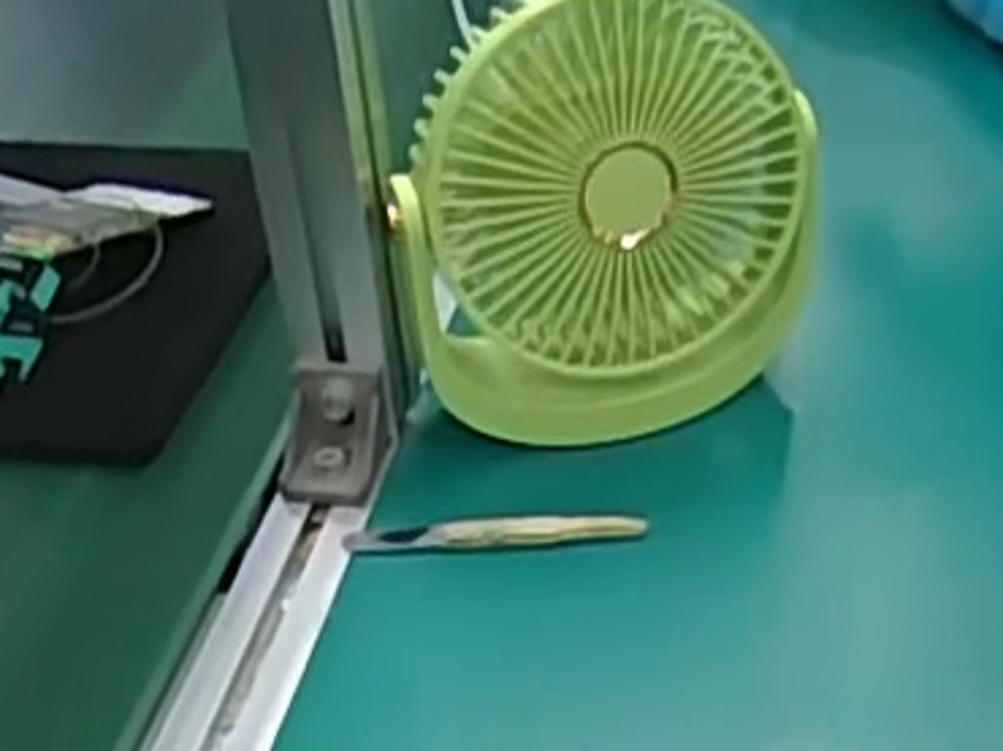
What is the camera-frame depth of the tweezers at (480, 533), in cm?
63.0
